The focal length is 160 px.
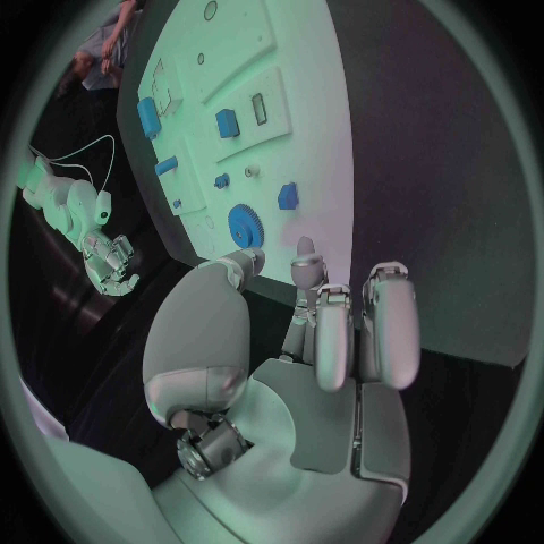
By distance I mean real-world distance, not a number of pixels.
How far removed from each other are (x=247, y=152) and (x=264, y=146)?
0.082 ft

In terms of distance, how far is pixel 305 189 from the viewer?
15.0 cm

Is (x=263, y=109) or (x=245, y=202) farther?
(x=245, y=202)

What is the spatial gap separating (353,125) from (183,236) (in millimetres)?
447

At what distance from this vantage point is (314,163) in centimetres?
12.8

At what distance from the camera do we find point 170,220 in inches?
15.42

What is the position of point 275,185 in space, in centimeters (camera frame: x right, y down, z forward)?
(0.2, -8.0, 16.6)

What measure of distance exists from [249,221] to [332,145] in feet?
0.420

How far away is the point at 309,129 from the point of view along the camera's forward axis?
111mm

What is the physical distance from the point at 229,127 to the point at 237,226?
0.349ft

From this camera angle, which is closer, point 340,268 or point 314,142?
point 314,142

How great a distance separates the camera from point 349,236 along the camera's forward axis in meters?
0.152

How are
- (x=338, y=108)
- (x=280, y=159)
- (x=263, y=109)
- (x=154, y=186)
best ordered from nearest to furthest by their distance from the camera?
(x=338, y=108) < (x=263, y=109) < (x=280, y=159) < (x=154, y=186)

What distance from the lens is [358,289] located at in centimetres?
18.2

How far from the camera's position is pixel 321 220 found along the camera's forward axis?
0.161 metres

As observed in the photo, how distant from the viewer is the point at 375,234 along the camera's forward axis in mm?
134

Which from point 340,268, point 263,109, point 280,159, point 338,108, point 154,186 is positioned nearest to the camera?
point 338,108

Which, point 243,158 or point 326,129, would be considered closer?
point 326,129

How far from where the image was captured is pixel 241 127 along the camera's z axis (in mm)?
132

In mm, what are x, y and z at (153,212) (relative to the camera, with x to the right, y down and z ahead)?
(-438, -175, 445)

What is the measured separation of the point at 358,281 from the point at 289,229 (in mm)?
102

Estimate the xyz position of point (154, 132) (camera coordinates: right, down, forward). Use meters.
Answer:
(-0.215, -0.203, 0.183)

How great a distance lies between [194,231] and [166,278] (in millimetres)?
894
